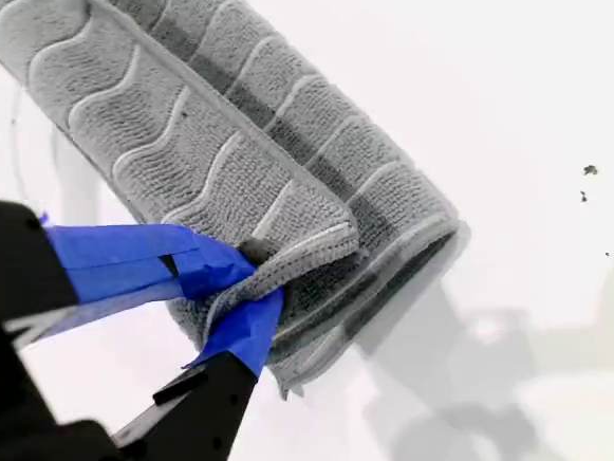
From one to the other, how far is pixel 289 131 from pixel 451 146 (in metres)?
0.059

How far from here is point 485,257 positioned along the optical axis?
16.6 cm

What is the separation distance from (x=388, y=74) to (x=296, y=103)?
3.5 centimetres

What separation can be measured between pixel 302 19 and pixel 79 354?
0.245m

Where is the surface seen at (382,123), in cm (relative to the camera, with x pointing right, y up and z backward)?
(2.7, 3.9, -17.5)

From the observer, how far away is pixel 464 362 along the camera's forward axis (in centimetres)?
17.7

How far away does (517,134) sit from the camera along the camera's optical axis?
154 mm

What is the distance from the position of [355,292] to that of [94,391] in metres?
0.219

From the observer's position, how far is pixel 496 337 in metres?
0.170

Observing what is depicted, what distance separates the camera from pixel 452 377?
181mm

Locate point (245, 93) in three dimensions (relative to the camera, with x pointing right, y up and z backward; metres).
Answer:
(-0.024, 0.053, -0.188)

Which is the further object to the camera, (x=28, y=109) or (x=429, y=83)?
(x=28, y=109)

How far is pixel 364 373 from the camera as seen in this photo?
0.655 ft

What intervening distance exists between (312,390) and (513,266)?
105 mm

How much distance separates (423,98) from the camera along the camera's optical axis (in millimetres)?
167

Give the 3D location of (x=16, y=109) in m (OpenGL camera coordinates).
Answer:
(-0.181, 0.075, -0.301)

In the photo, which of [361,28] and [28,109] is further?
[28,109]

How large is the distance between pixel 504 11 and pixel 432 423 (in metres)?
0.150

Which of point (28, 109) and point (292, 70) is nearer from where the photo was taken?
point (292, 70)

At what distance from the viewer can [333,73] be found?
0.181m

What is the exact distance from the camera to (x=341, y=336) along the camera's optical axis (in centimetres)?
20.0
